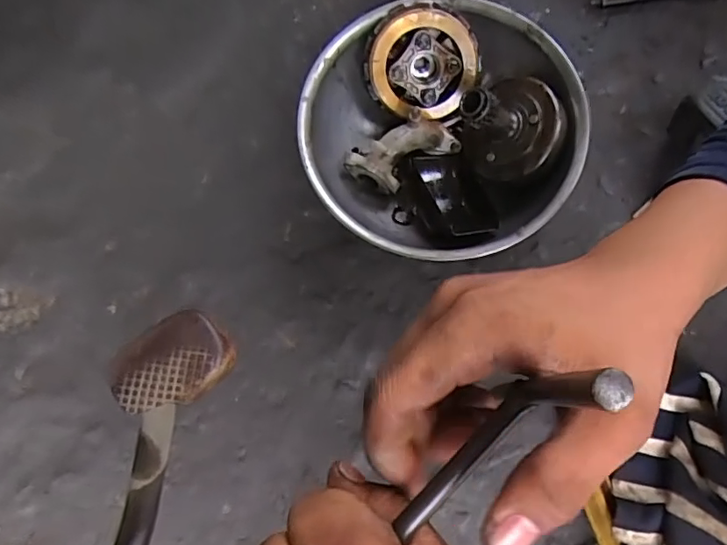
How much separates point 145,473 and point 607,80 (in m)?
0.541

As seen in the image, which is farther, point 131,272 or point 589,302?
point 131,272

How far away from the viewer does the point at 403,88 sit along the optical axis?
1.774 ft

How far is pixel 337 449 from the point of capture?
54.4 cm

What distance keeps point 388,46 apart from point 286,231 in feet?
0.699

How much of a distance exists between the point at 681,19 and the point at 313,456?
0.602 m

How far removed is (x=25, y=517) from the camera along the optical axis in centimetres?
58.7

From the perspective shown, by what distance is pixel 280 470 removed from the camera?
54.1 cm

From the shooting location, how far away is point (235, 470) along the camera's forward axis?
550 mm

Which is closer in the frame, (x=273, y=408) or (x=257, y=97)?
(x=273, y=408)

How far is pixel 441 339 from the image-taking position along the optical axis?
18.5 cm

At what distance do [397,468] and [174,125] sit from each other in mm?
539

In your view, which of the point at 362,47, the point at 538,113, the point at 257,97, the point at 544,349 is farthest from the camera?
the point at 257,97

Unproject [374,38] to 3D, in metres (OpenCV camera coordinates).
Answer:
(0.013, -0.219, 0.514)

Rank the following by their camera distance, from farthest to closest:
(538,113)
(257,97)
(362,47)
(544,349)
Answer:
(257,97) > (362,47) > (538,113) > (544,349)

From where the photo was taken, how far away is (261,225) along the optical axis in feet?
1.987

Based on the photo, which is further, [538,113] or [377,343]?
[377,343]

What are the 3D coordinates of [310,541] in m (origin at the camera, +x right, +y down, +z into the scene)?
(-0.015, 0.084, 0.178)

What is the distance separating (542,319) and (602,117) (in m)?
0.451

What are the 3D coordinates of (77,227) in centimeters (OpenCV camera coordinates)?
(-29.5, -4.8, 64.2)

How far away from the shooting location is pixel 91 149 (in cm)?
65.3

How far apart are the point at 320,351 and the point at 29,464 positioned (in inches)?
11.62

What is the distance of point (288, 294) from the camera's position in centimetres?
57.5
